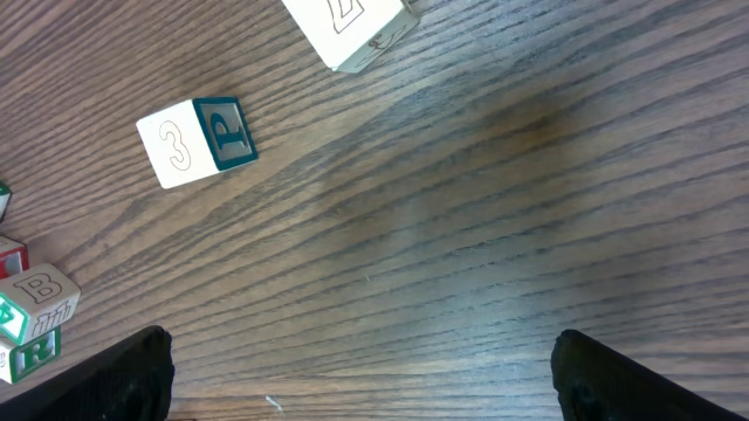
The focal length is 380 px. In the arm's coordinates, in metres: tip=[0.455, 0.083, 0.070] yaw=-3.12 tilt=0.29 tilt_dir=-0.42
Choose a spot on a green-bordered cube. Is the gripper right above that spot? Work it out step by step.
Green-bordered cube: pixel (25, 358)
Where the gripper would land: (416, 240)
Offset right in the image ≈ -0.242 m
Offset up in the image ≈ -0.102 m
Image right, in the arm's axes = (cos(yaw), sin(yaw)) = (cos(-3.12), sin(-3.12)) = (-1.000, -0.022)
Image up, in the arm's axes = (-sin(yaw), cos(yaw)) = (0.022, -1.000)
Move = offset right * image right + offset up * image up = -0.242 * (-1.000, -0.022) + (-0.102) * (0.022, -1.000) = (0.240, 0.107) m
Target = tip + move = (0.455, 0.083) + (0.240, 0.107) = (0.695, 0.190) m
Length of the move = sqrt(0.240^2 + 0.107^2) = 0.263 m
Lined up (within 0.02 m)? 0.263 >= 0.02, so no
